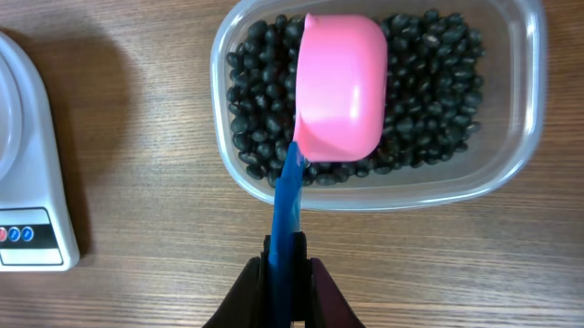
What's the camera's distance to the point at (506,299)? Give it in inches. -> 9 inches
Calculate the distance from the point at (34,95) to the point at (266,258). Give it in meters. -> 0.26 meters
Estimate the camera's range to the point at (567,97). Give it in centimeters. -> 20 centimeters
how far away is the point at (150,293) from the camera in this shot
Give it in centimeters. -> 27 centimeters
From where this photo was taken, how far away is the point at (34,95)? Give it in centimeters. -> 24 centimeters
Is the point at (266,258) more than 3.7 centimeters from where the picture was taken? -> yes
